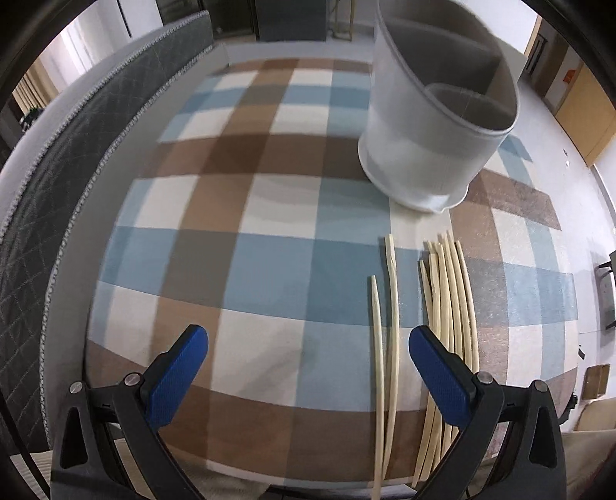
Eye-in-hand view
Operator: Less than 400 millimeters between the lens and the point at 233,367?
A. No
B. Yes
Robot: B
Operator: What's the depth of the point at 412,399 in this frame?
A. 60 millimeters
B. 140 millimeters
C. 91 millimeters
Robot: B
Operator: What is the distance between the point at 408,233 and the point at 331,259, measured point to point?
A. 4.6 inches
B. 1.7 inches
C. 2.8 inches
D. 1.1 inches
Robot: C
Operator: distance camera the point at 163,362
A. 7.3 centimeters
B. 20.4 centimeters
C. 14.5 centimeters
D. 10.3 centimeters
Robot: A
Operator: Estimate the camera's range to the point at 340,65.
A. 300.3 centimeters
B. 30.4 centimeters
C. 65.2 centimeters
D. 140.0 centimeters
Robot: B
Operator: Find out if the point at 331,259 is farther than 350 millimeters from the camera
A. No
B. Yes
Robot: A
